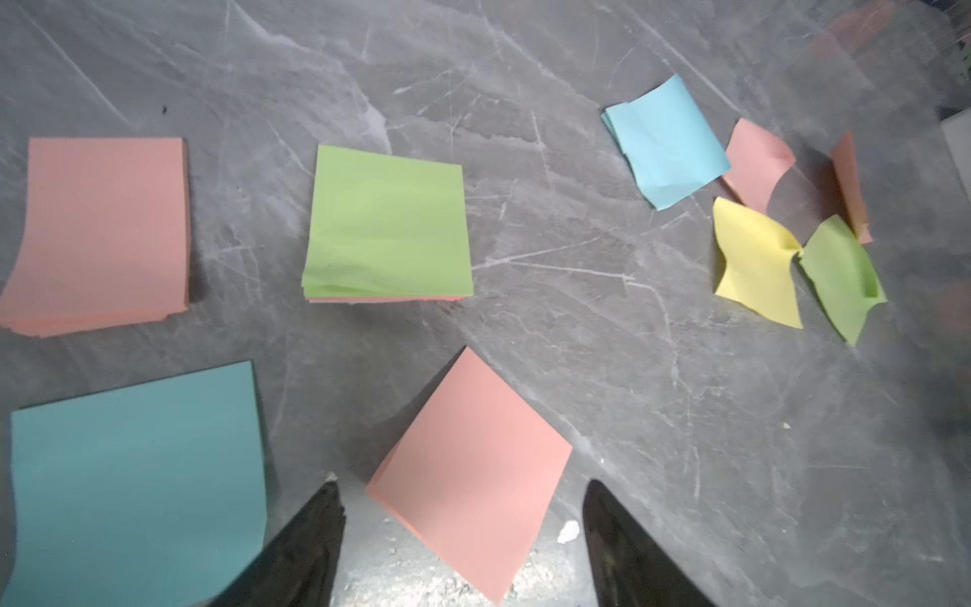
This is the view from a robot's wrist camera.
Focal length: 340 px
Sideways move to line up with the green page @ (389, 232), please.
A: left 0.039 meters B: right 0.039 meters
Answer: A
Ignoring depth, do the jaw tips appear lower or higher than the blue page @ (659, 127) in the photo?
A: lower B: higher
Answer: A
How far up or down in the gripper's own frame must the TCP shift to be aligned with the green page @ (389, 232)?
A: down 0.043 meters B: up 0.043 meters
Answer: B
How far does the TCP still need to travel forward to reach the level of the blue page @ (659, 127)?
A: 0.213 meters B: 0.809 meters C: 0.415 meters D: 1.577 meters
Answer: A
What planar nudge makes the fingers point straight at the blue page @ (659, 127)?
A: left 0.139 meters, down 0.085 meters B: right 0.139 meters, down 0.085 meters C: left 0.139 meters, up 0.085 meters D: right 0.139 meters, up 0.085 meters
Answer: D
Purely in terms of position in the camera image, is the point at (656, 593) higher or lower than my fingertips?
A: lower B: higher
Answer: A
